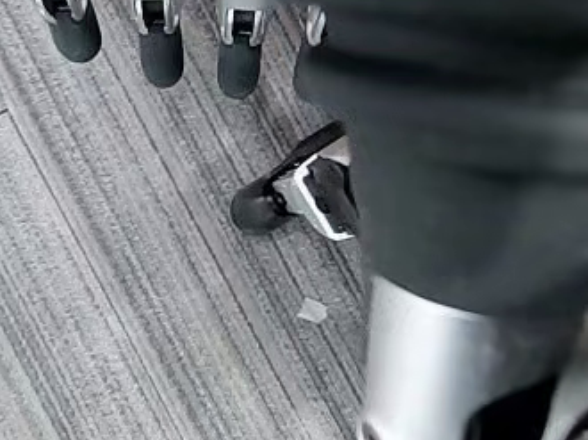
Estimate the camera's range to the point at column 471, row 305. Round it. Maybe 0.11 metres.
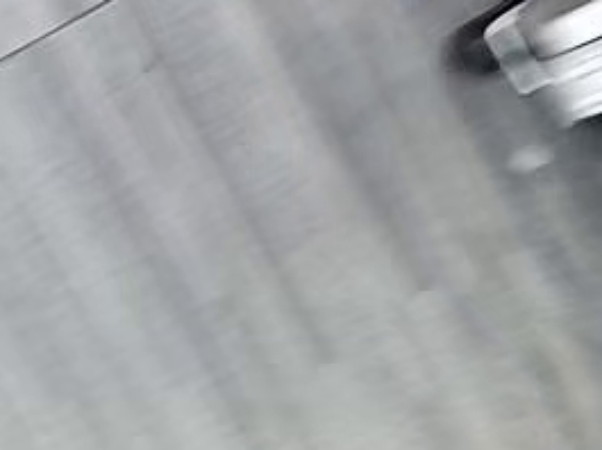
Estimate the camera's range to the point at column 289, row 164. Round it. Maybe 0.73 metres.
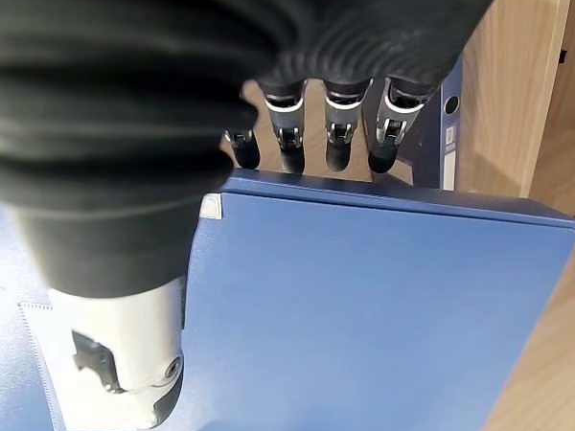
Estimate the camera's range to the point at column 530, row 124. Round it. Maybe 0.41 metres.
